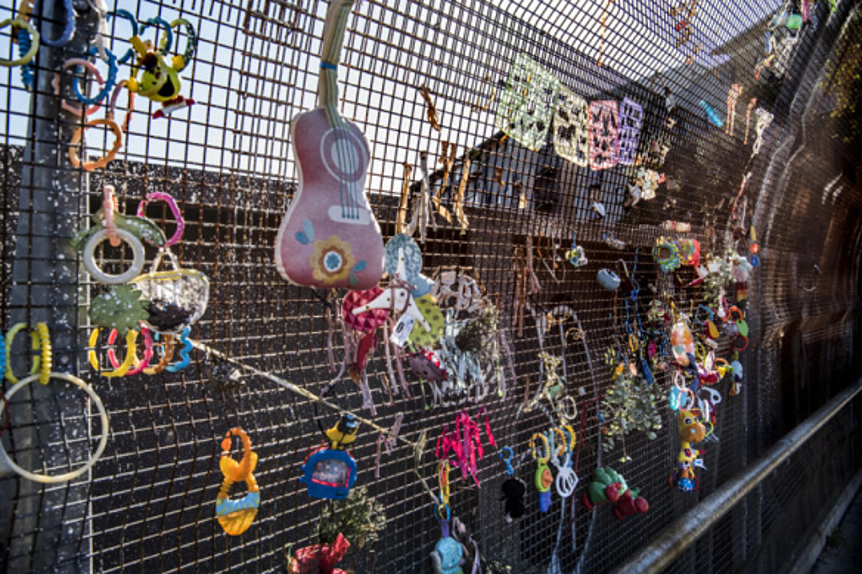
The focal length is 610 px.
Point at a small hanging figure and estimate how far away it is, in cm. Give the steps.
Pixel: (163, 71)
Opposite edges: (154, 117), (173, 21)
Apparent size = √((173 - 154)² + (117 - 21)²) = 98 px
Real size ≈ 10.0 cm
Depth = focal length · real size / apparent size = 610 · 10.0 / 98 = 62.2 cm
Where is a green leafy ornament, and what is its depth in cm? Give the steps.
Pixel: (629, 410)
Opposite edges: (620, 461), (636, 375)
Apparent size = √((636 - 620)² + (461 - 375)²) = 87 px
Real size ≈ 19.8 cm
Depth = focal length · real size / apparent size = 610 · 19.8 / 87 = 138.8 cm
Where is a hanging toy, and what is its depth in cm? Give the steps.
Pixel: (171, 285)
Opposite edges: (160, 192), (177, 332)
Apparent size = √((177 - 160)² + (332 - 192)²) = 141 px
Real size ≈ 15.0 cm
Depth = focal length · real size / apparent size = 610 · 15.0 / 141 = 64.9 cm
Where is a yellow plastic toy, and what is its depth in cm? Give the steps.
Pixel: (236, 474)
Opposite edges: (236, 534), (238, 428)
Apparent size = √((238 - 236)² + (534 - 428)²) = 106 px
Real size ≈ 12.8 cm
Depth = focal length · real size / apparent size = 610 · 12.8 / 106 = 73.7 cm
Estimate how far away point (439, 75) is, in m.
0.902
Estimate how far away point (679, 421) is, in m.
1.603
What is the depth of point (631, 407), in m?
1.386
